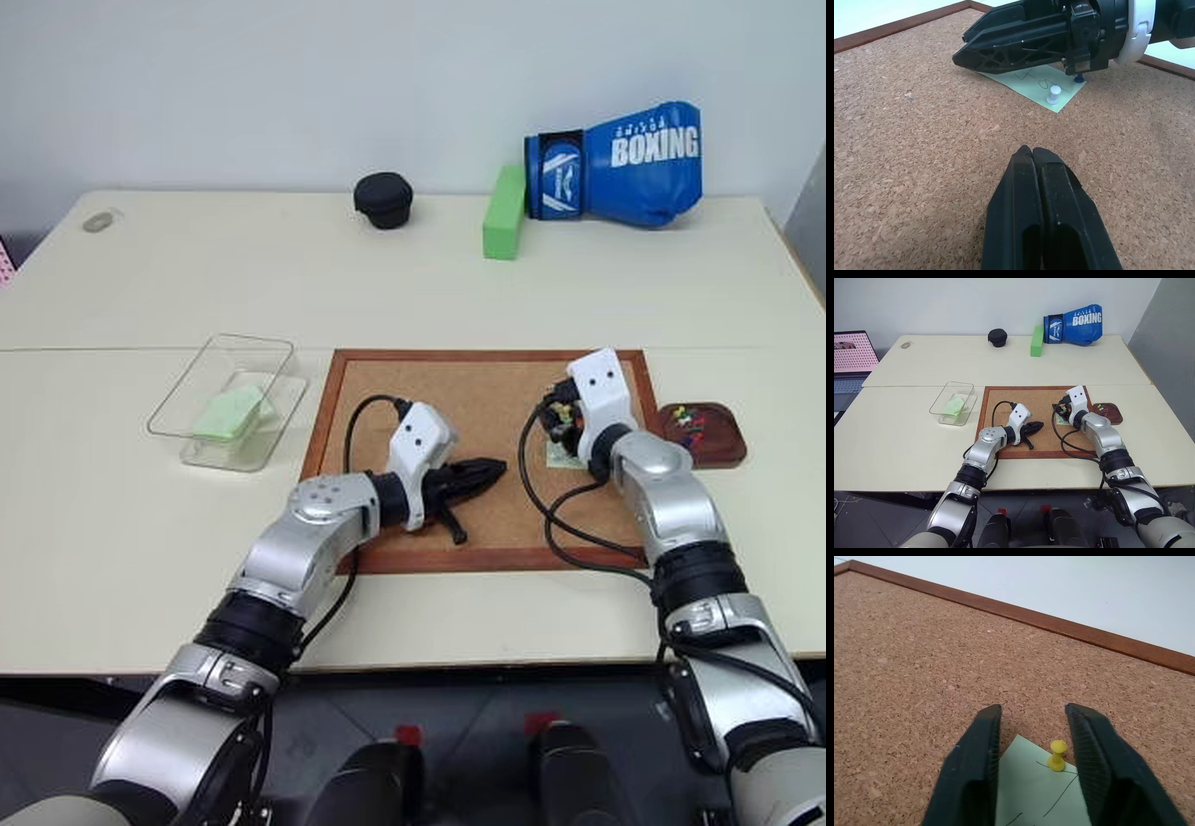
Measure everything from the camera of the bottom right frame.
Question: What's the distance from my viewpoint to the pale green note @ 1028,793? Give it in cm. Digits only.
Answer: 9.0

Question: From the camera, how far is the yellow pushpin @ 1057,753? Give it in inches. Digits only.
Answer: 3.6

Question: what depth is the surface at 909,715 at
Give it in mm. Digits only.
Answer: 114

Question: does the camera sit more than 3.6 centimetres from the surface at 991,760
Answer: Yep.

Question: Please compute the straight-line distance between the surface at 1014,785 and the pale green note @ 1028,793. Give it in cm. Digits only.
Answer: 0.7

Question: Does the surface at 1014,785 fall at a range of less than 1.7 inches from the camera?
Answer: Nope.

